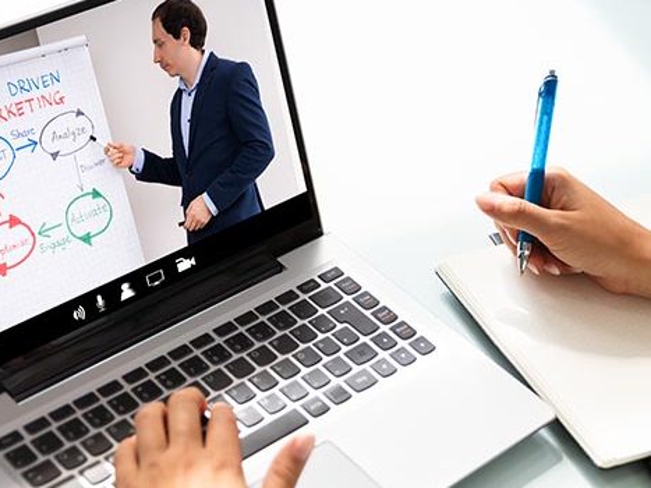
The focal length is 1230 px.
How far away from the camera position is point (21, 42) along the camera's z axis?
0.80m

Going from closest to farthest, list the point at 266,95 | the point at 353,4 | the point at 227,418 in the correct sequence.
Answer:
the point at 227,418, the point at 266,95, the point at 353,4

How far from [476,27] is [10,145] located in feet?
2.01

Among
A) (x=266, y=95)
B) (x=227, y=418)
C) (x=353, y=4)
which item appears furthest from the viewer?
(x=353, y=4)

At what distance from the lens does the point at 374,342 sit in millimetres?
890

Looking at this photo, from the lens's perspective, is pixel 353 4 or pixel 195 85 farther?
pixel 353 4

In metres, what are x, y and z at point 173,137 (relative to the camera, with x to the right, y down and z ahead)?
(-0.11, -0.08, 0.87)

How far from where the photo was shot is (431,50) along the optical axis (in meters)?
1.25

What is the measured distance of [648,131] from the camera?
45.6 inches

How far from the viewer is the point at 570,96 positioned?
119cm

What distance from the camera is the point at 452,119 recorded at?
1.17 meters

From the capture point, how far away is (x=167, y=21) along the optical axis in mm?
858

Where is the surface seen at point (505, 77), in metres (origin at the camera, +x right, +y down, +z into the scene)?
(0.18, -0.16, 1.21)

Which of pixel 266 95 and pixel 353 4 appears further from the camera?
pixel 353 4

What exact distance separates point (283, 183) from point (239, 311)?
11 centimetres

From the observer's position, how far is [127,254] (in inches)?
34.4

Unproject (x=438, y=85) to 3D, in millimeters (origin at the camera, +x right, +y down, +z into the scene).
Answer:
(110, -154, 1203)

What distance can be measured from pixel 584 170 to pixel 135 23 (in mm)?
458

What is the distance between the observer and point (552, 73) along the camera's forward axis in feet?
2.98

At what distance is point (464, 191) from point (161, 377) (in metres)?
0.36

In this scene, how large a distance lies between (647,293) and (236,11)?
0.37 meters

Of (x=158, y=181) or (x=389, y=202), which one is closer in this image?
(x=158, y=181)

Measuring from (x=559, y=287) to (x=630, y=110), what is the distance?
31cm
